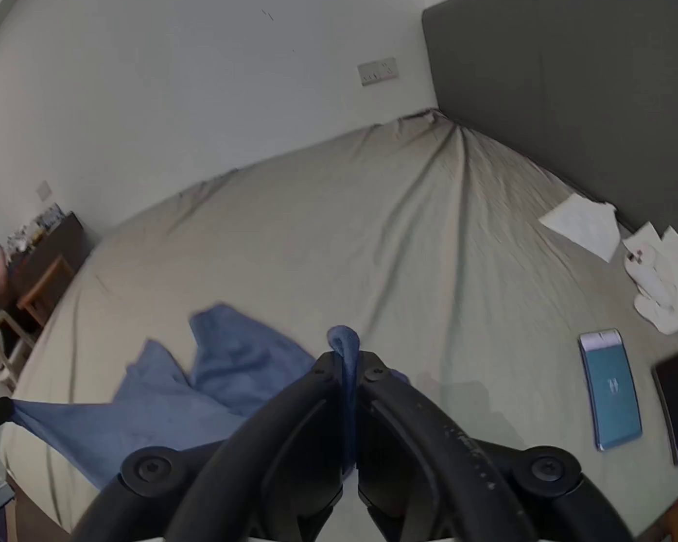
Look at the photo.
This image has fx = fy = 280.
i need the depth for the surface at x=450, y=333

about 36.9 cm

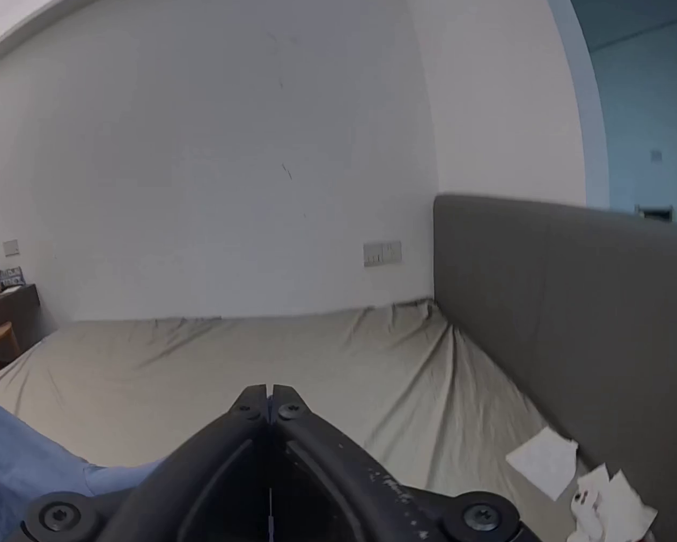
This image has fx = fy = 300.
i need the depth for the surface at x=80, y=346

about 101.3 cm

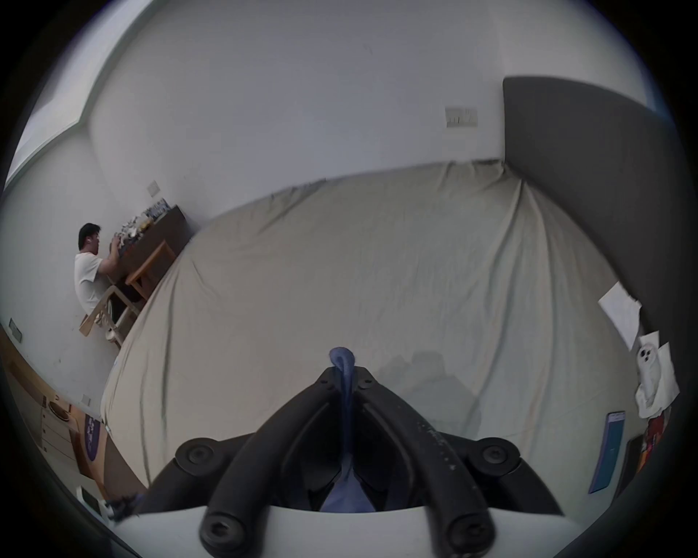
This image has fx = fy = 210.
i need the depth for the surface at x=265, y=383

about 35.9 cm

